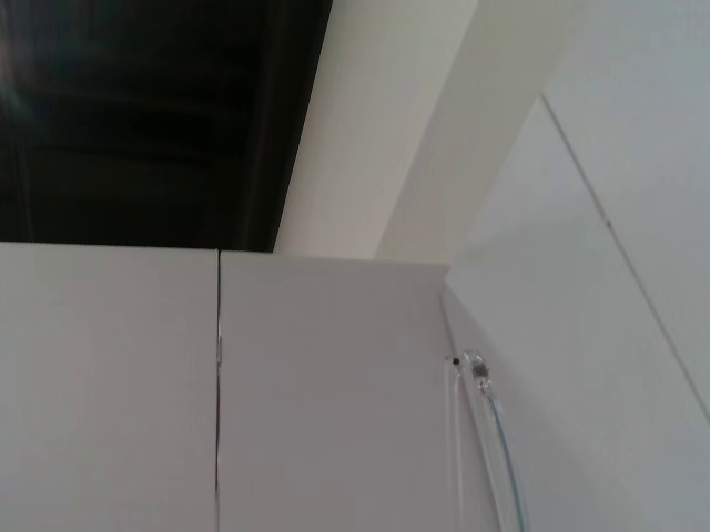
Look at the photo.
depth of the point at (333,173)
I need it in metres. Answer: 1.99
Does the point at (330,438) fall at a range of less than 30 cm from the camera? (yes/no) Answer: no
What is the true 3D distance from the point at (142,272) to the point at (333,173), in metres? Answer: 1.14
